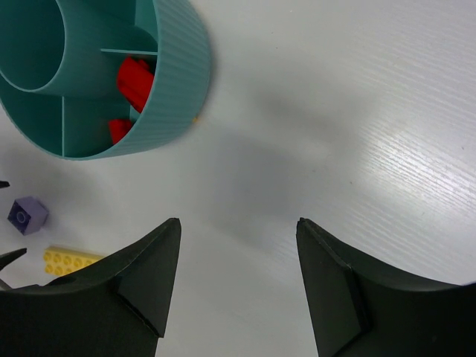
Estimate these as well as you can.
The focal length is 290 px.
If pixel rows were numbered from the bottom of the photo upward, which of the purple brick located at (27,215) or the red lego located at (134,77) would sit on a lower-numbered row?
the purple brick
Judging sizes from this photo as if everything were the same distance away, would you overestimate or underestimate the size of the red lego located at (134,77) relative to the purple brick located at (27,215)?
overestimate
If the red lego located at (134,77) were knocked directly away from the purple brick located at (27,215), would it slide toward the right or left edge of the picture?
right
